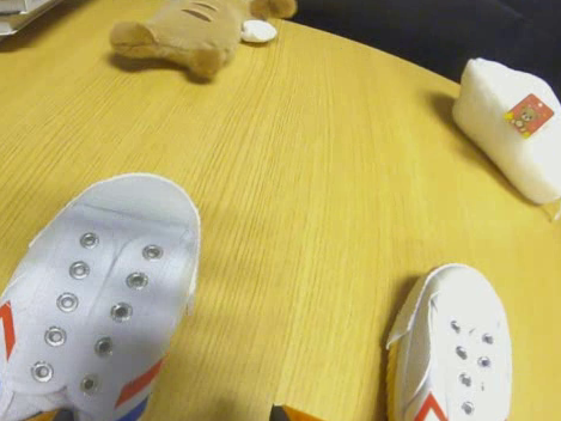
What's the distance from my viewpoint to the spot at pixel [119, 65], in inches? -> 14.4 inches.
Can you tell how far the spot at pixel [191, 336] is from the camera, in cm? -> 19.3 centimeters.
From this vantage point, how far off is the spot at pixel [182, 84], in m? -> 0.361 meters.
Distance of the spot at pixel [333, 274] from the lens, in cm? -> 24.9 centimeters.
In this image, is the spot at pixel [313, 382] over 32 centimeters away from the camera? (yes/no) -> No.
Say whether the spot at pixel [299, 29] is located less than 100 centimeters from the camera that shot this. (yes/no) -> Yes.
